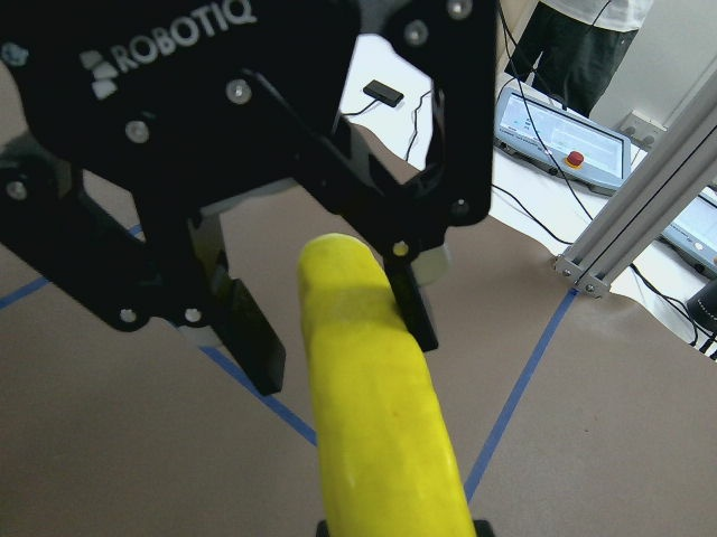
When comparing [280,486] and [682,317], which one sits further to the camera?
[682,317]

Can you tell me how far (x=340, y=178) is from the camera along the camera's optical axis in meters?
0.127

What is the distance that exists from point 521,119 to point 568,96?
0.433 metres

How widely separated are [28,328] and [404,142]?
2.268 ft

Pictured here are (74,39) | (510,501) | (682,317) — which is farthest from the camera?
(682,317)

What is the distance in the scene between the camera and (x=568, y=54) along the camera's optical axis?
132.7cm

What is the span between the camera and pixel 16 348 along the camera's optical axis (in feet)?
1.346

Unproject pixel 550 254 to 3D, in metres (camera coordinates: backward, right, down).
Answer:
(-0.666, 0.247, -0.016)

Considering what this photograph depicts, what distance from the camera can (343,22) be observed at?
0.342ft

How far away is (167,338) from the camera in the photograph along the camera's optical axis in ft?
1.478

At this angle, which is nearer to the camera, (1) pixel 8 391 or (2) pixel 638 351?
(1) pixel 8 391

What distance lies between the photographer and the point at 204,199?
0.126 metres

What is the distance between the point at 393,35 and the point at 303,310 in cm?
11.4

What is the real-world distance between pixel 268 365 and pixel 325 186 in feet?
0.248

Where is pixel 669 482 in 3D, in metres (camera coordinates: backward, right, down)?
(-0.490, 0.296, 0.206)

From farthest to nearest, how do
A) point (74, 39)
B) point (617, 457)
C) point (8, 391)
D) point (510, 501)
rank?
point (617, 457), point (510, 501), point (8, 391), point (74, 39)

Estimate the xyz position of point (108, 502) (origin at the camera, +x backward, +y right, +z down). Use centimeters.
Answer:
(-35.8, -17.4, 16.4)

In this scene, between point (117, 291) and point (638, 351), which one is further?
point (638, 351)

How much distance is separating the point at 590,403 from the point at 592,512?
114 mm

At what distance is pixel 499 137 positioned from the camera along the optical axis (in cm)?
99.7

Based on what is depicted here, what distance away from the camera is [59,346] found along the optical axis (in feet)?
1.381

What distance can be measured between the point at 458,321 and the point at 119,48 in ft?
1.599

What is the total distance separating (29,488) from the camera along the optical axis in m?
0.351
